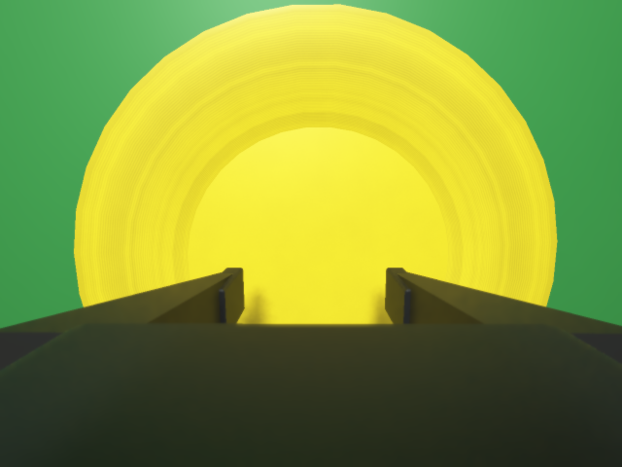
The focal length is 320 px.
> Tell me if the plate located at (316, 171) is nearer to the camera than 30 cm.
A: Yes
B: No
A
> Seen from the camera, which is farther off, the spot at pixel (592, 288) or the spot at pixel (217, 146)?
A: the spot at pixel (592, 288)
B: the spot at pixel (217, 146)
A
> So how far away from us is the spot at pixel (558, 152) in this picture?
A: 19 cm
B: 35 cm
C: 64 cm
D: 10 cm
A
